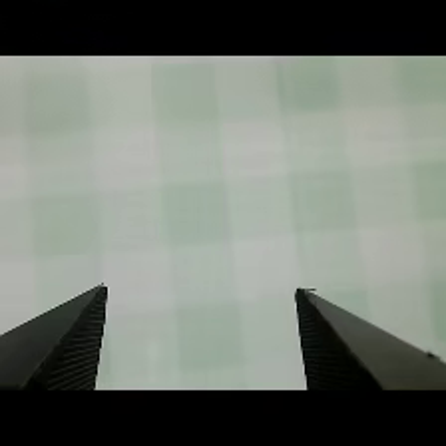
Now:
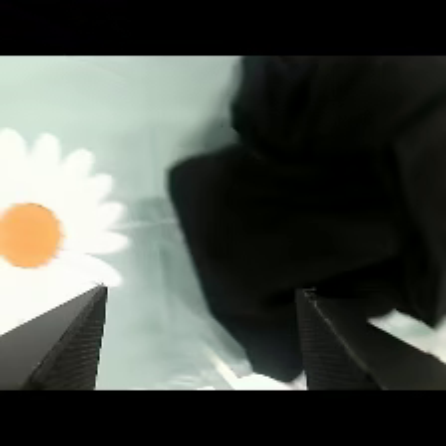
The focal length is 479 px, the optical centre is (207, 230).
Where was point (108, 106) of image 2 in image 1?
out of view
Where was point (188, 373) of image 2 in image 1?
out of view
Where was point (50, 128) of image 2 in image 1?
out of view
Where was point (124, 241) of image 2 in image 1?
out of view
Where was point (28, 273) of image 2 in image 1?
out of view
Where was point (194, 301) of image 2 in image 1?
out of view
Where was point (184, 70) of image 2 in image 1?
out of view
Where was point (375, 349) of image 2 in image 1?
on the gripper
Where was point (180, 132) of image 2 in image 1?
out of view
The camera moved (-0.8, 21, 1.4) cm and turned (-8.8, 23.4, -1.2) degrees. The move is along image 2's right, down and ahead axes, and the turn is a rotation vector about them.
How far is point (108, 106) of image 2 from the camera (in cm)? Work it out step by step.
Same point in image 1: out of view, so can't triangulate
Depth by eye ~ 29.5 cm
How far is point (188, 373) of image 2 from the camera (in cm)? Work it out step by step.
Same point in image 1: out of view, so can't triangulate
Depth by eye ~ 34.4 cm
